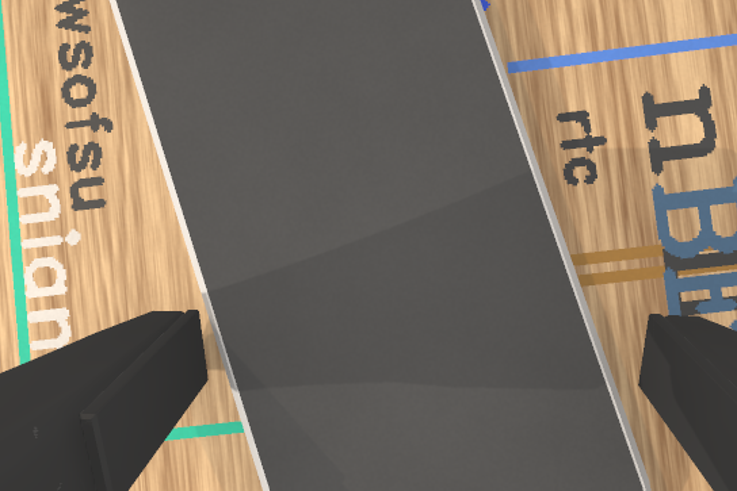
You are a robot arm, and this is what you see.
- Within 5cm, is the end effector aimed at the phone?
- Yes
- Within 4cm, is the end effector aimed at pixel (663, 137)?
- No
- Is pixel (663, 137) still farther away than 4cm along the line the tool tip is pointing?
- No
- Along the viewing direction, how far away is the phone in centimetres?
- 9.7cm
